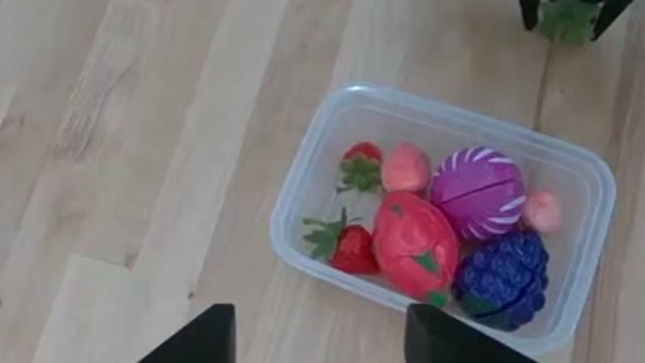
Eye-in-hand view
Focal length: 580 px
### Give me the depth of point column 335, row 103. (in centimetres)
Looks like 37.7 cm.

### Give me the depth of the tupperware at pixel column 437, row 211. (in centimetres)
Looks like 33.8 cm.

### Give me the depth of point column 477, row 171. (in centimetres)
Looks like 34.1 cm.

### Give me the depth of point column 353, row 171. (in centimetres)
Looks like 38.7 cm.

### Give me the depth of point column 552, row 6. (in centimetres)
Looks like 40.4 cm.

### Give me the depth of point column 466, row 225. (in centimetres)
Looks like 34.1 cm.

